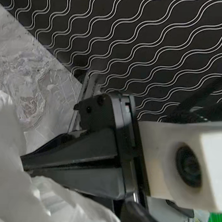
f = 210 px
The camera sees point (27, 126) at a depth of 45.3 centimeters.
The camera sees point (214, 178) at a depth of 10.7 centimeters.
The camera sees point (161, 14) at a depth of 54.0 centimeters.
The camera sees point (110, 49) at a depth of 62.1 centimeters.
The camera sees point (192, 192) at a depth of 12.0 centimeters.
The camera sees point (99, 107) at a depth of 18.2 centimeters.
